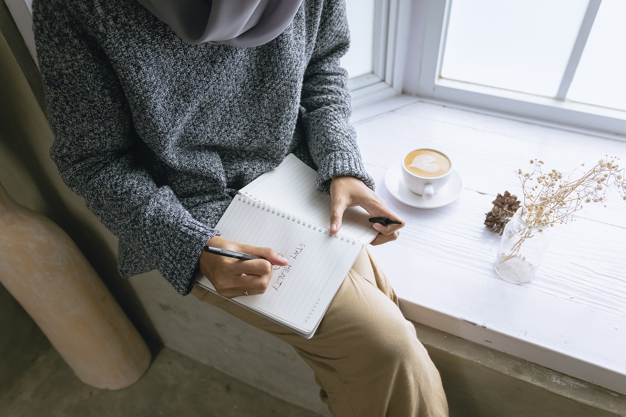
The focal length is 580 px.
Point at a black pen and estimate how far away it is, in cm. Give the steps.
Position in the image: (230, 253)
Edge pixels: (204, 248), (260, 258)
Size in pixels = √((260 - 204)² + (258 - 248)²) = 57 px
Real size ≈ 9.0 cm
Depth = focal length · real size / size in pixels = 580 · 9.0 / 57 = 91.6 cm
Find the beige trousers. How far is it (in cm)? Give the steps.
Position in the image: (360, 350)
Edge pixels: (195, 286), (447, 405)
Size in pixels = √((447 - 195)² + (405 - 286)²) = 279 px
Real size ≈ 47.9 cm
Depth = focal length · real size / size in pixels = 580 · 47.9 / 279 = 99.6 cm
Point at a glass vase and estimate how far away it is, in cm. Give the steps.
Position in the image: (520, 250)
Edge pixels: (512, 281), (520, 209)
Size in pixels = √((520 - 512)² + (281 - 209)²) = 72 px
Real size ≈ 14.2 cm
Depth = focal length · real size / size in pixels = 580 · 14.2 / 72 = 114.4 cm
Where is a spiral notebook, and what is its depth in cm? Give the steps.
Position in the image: (297, 240)
Edge pixels: (279, 165), (312, 336)
Size in pixels = √((312 - 279)² + (336 - 165)²) = 174 px
Real size ≈ 29.9 cm
Depth = focal length · real size / size in pixels = 580 · 29.9 / 174 = 99.7 cm
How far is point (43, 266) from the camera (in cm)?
123.3
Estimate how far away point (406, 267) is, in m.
1.195
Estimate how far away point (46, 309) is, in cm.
130.1
